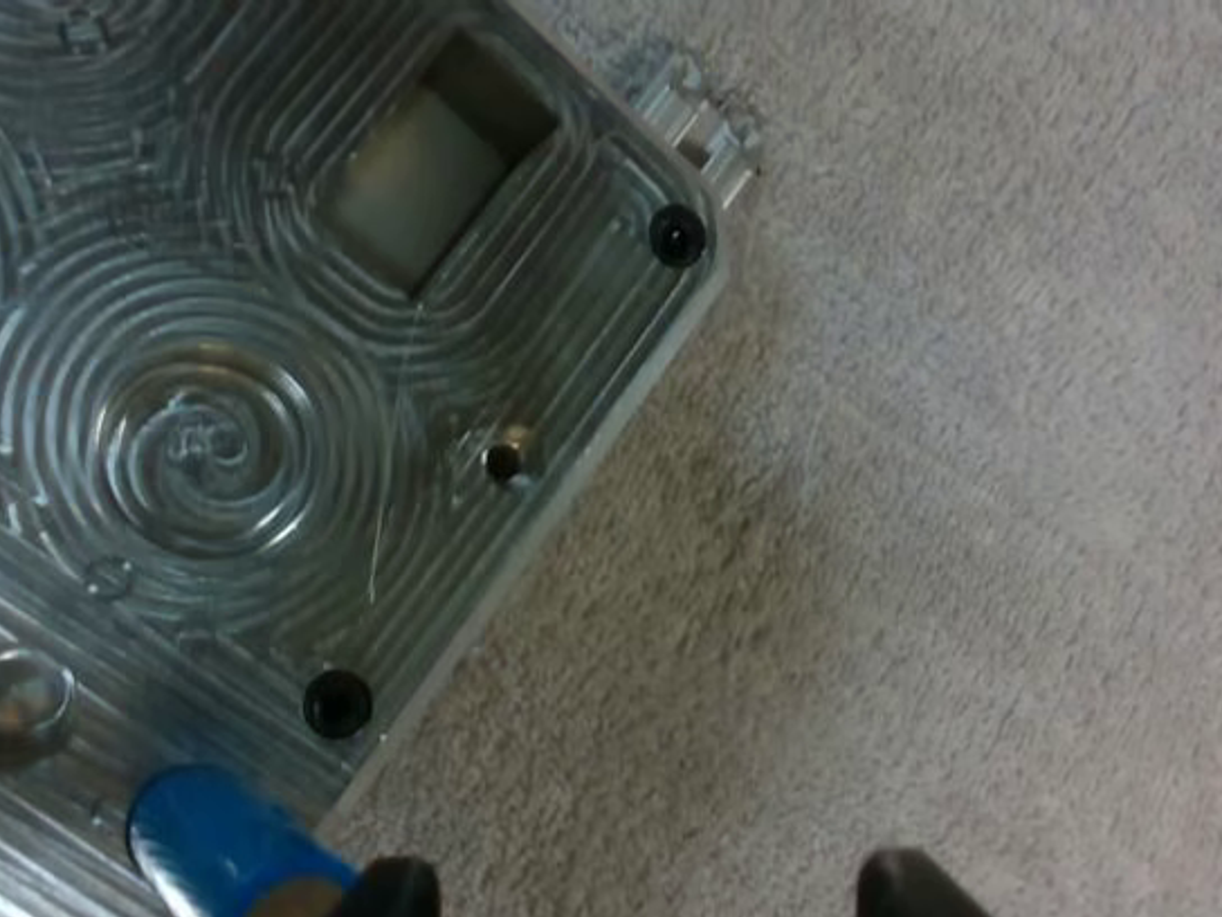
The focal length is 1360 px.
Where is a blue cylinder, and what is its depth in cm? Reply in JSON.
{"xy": [230, 859], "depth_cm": 16.6}
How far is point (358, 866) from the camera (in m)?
0.266
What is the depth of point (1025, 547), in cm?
32.3
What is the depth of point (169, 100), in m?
0.197
